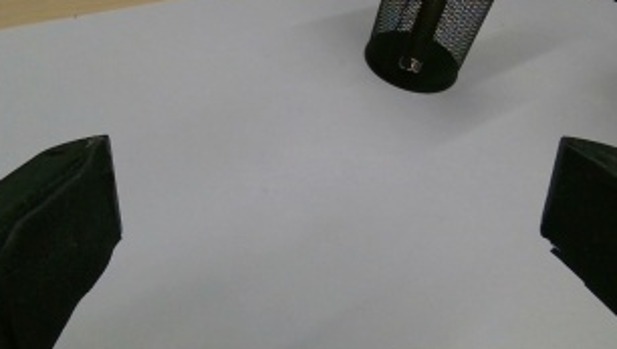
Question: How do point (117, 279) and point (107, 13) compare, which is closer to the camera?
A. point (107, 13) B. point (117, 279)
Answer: B

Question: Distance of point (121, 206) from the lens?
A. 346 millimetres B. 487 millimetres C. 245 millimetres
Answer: C

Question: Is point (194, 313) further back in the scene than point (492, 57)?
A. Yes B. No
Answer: B

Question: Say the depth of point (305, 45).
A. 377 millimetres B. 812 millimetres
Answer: A

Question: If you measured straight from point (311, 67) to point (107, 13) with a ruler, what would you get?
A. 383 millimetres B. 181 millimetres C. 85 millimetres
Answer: B

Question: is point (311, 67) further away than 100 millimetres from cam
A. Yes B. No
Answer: A

